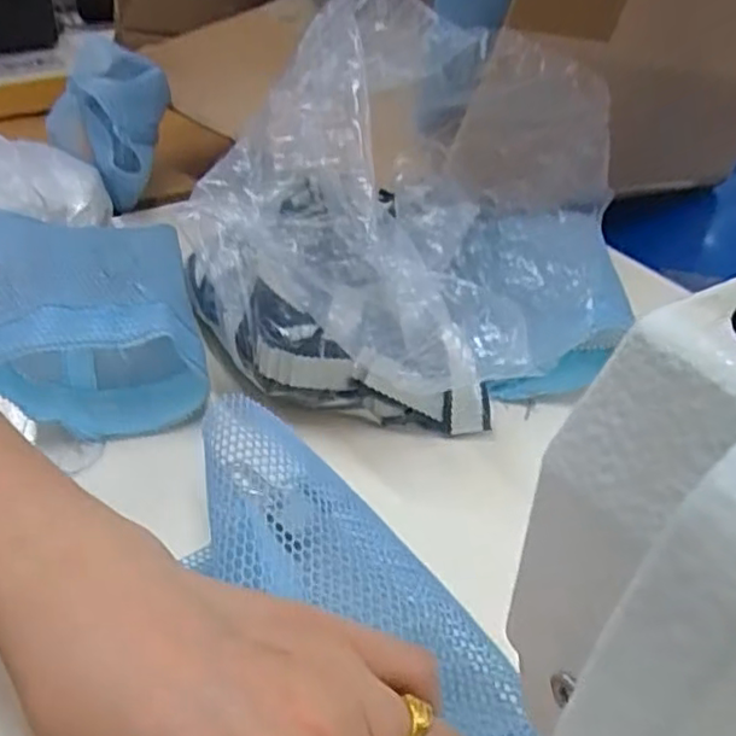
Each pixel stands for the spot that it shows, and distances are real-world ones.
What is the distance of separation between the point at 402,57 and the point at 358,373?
0.152 m

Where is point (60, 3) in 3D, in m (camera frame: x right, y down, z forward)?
(-0.495, -0.589, 1.165)

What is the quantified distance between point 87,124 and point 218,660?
50.0 cm

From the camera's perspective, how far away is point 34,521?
0.211 metres

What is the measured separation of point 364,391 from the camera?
38.7cm

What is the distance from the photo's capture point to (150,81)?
0.626 m

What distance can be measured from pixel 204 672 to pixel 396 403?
220mm

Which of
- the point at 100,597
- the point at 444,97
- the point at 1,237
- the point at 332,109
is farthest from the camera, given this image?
the point at 1,237

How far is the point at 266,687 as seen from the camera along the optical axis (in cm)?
19.1

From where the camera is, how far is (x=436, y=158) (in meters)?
0.450

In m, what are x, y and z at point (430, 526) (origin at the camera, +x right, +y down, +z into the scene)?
(0.030, 0.079, 0.372)

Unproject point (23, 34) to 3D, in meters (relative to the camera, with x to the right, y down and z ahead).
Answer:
(-0.450, -0.437, 0.938)

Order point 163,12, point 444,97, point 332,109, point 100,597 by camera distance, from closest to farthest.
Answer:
1. point 100,597
2. point 332,109
3. point 444,97
4. point 163,12

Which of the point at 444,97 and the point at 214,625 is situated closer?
the point at 214,625

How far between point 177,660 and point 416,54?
279 millimetres

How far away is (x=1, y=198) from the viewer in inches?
18.76

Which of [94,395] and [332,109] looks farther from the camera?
[94,395]

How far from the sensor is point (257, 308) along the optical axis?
1.289ft

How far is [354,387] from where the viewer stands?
1.266 ft

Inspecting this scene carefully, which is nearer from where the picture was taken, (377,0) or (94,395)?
(377,0)

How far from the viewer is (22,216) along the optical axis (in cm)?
48.3

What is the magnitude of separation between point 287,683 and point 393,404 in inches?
8.30

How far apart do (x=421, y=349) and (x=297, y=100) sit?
0.134 metres
